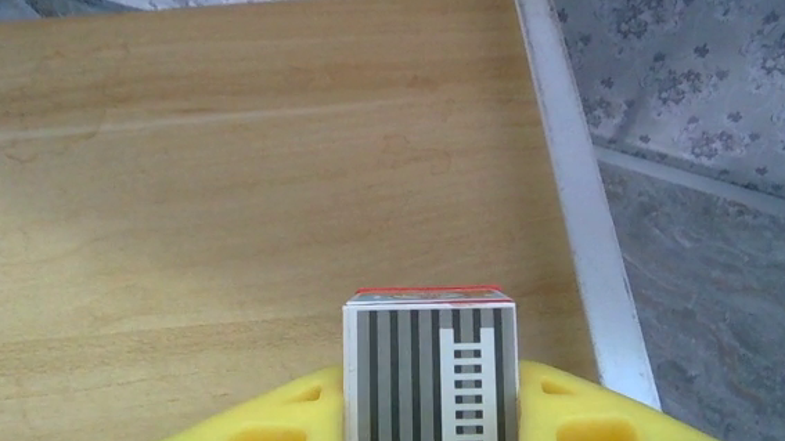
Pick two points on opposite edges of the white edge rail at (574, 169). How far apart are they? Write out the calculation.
Actual size ≈ 1.2 cm
Edges: (556, 174), (597, 163)
Size in pixels = sqrt((597 - 556)^2 + (174 - 163)^2) = 42 px
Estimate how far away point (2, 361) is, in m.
0.14
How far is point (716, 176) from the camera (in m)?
0.55
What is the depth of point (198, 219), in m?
0.16
